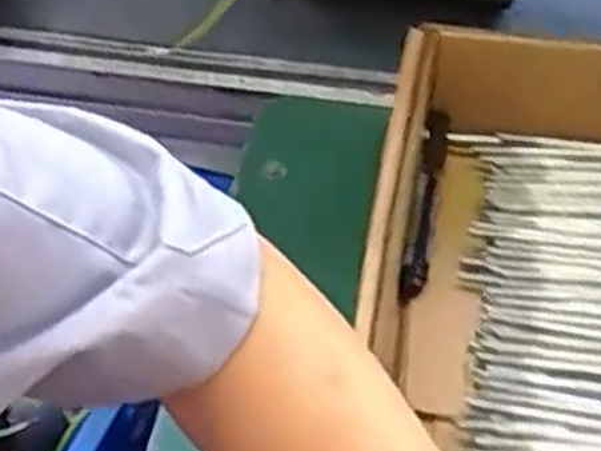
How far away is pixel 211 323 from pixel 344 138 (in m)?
0.415

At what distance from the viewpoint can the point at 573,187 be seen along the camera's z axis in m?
0.623

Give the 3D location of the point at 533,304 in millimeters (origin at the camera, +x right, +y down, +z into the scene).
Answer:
(129, 44, 566)

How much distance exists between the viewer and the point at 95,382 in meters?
0.352

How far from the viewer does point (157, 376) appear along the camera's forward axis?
1.151 feet

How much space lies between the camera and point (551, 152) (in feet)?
2.115

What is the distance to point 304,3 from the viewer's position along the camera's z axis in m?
0.852

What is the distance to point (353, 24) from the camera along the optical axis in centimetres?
84.7

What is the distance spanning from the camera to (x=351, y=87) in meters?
0.756

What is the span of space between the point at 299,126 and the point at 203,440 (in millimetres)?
406

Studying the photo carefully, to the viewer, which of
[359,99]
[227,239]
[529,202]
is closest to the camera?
[227,239]

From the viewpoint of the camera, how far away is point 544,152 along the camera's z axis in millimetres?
646

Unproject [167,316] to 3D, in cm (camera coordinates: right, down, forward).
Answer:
(-4.4, 3.0, 33.1)

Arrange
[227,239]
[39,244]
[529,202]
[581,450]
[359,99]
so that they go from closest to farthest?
[39,244] → [227,239] → [581,450] → [529,202] → [359,99]

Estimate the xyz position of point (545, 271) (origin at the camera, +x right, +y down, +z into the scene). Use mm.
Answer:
(140, 26, 582)

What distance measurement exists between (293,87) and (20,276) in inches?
18.15

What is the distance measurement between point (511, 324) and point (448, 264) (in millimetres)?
58

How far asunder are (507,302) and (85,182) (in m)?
0.306

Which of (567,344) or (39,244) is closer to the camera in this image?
(39,244)

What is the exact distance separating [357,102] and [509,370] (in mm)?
282

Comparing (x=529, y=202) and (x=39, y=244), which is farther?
(x=529, y=202)

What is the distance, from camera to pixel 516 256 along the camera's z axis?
593 millimetres

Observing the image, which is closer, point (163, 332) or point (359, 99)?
point (163, 332)
